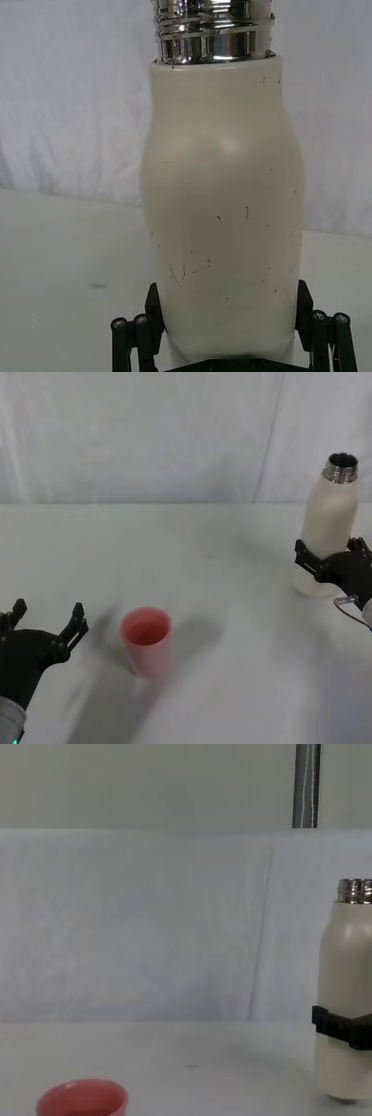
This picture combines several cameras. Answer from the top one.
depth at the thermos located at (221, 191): 10.4 centimeters
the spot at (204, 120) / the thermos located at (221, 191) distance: 2.4 centimeters
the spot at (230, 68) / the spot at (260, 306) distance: 9.1 centimeters
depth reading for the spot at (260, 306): 12.6 centimeters
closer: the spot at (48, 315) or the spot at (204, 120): the spot at (204, 120)
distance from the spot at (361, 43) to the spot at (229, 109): 33.2 centimeters
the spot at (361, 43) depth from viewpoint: 34.1 centimeters
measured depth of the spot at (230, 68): 9.6 centimeters
